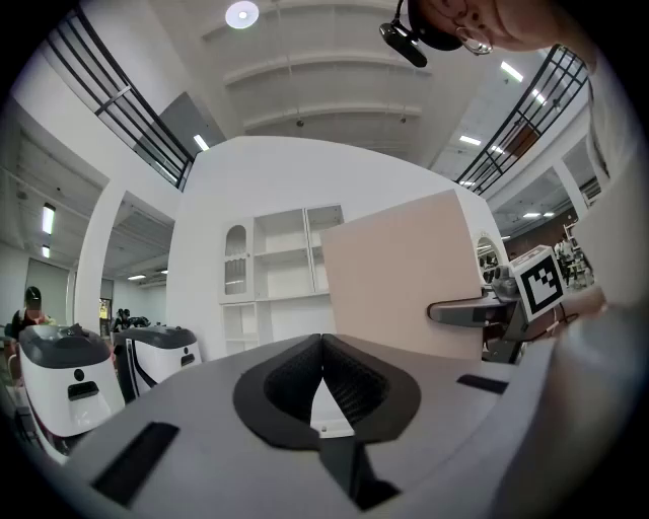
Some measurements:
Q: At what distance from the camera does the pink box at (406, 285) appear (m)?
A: The camera is 0.21 metres from the pink box at (406, 285).
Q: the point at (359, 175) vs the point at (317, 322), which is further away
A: The point at (359, 175) is further.
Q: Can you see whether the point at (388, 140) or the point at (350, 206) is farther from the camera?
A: It's the point at (388, 140).
